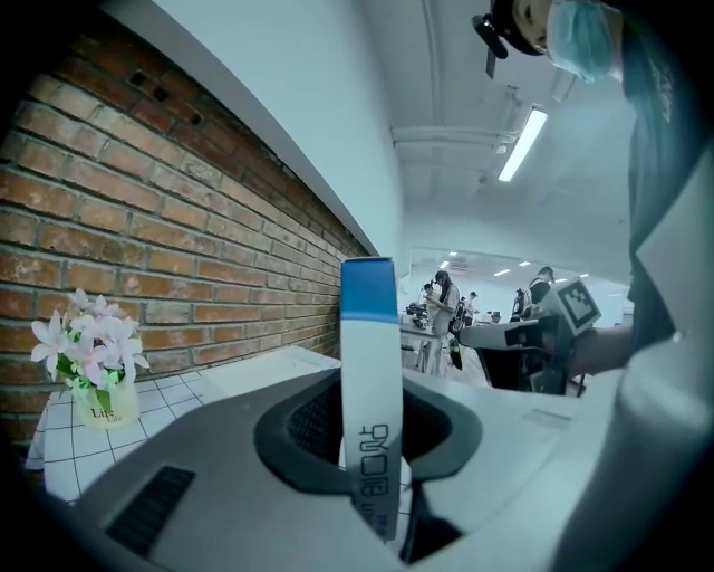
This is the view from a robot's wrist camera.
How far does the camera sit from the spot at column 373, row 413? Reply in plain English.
It's about 2.8 in away.
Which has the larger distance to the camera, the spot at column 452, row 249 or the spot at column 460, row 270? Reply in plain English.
The spot at column 460, row 270 is deeper.
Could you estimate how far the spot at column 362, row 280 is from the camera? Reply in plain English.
The spot at column 362, row 280 sits about 3.4 in away.
